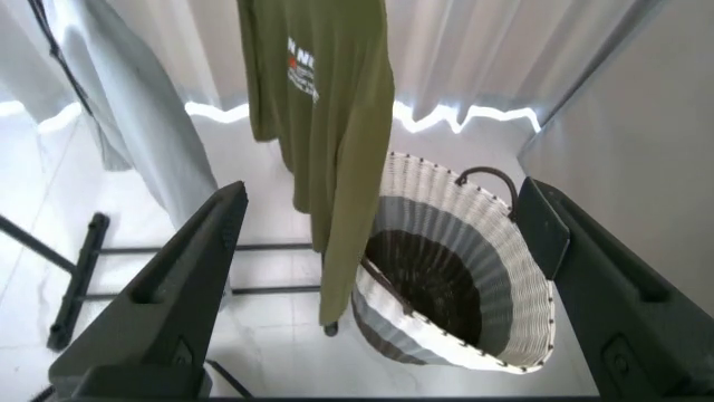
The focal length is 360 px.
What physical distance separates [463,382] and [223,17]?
1279mm

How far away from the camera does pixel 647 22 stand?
3.290 ft

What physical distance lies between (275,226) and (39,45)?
98.2cm

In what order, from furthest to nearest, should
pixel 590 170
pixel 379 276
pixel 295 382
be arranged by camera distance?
pixel 590 170 > pixel 295 382 > pixel 379 276

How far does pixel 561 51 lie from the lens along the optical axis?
1.360 m

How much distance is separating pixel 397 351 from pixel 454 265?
0.295 meters

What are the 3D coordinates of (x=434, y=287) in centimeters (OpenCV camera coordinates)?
(23.3, 25.9, 107.4)

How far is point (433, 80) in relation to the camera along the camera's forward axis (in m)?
1.389

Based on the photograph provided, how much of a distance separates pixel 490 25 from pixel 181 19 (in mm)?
1001

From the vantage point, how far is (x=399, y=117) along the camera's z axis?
1.553 metres

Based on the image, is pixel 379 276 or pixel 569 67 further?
pixel 569 67

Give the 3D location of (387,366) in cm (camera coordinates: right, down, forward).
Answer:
(9.0, 47.1, 101.8)

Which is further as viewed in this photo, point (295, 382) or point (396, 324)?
point (295, 382)

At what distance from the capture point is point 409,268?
3.655 ft

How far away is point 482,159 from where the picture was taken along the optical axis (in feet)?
4.996

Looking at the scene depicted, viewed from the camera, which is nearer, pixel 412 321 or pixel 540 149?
pixel 412 321

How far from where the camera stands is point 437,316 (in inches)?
41.08

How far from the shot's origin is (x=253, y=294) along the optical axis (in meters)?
1.078

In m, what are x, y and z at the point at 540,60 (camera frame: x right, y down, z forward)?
(0.716, -0.541, 1.394)

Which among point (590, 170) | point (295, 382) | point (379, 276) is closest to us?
point (379, 276)

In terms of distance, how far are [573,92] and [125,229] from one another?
5.404 feet

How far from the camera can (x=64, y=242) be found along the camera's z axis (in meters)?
1.104

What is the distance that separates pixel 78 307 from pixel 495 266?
1145 mm
